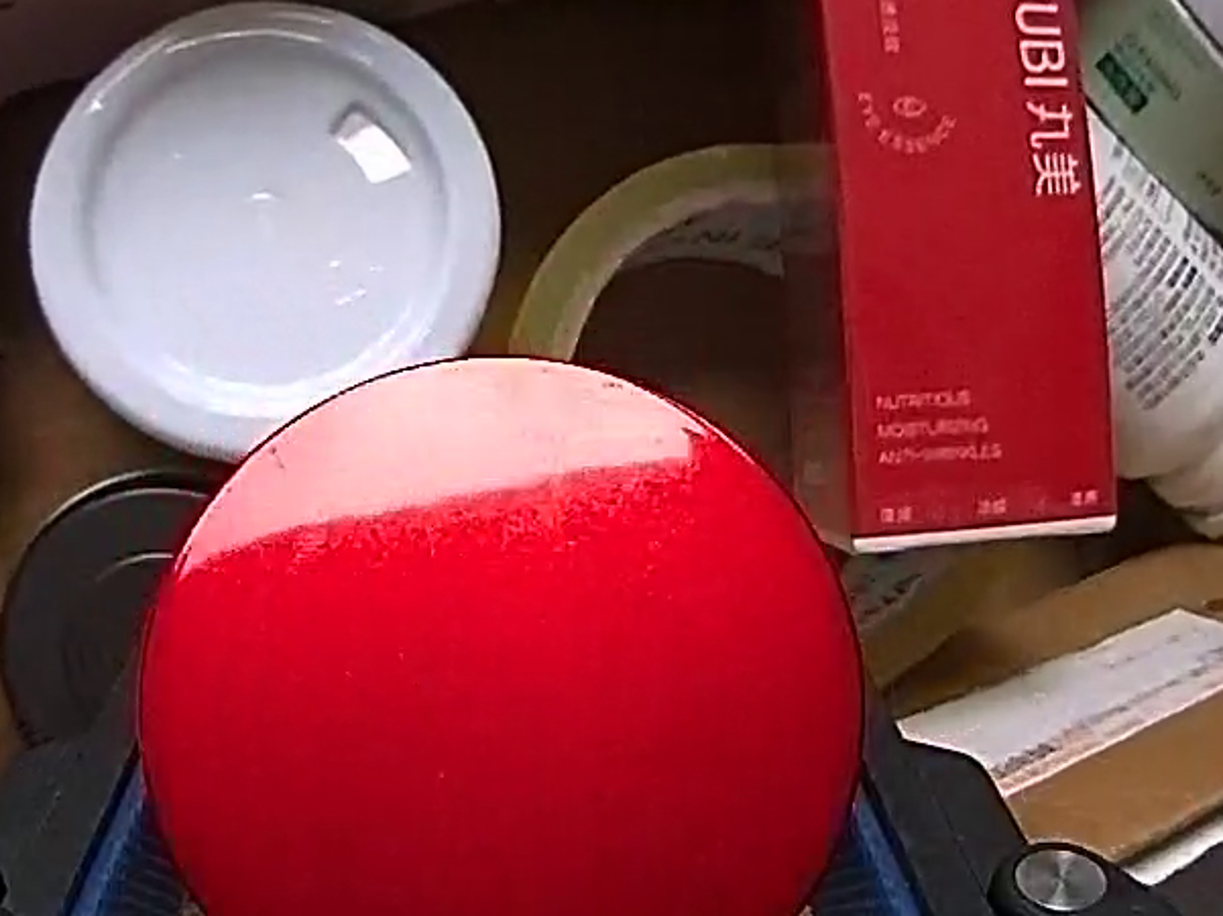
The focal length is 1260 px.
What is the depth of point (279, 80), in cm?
18.4
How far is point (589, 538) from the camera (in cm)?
8.7
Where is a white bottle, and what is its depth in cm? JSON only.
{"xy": [1195, 340], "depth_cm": 20.9}
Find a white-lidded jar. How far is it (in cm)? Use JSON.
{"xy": [269, 218], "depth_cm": 18.0}
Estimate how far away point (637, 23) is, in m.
0.246
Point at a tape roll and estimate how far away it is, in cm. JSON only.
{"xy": [666, 237], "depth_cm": 21.6}
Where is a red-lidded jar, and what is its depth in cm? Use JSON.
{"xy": [497, 707], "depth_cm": 8.3}
